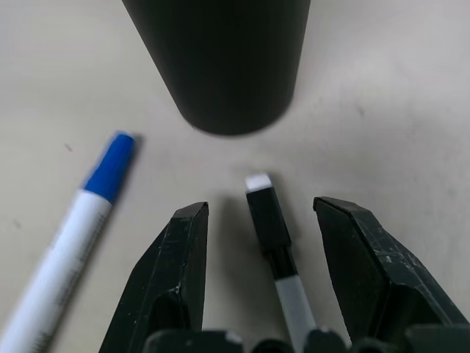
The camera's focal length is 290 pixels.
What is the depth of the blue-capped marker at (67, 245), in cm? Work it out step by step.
Actual size ≈ 1.5 cm
Endpoints: (54, 239), (90, 255)
Size in pixels = √((90 - 54)² + (255 - 239)²) = 39 px
Depth = focal length × actual size / size in pixels = 290 × 1.5 / 39 = 11.2 cm
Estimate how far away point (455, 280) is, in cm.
10.5
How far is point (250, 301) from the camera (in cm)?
10.6
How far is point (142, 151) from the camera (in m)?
0.141
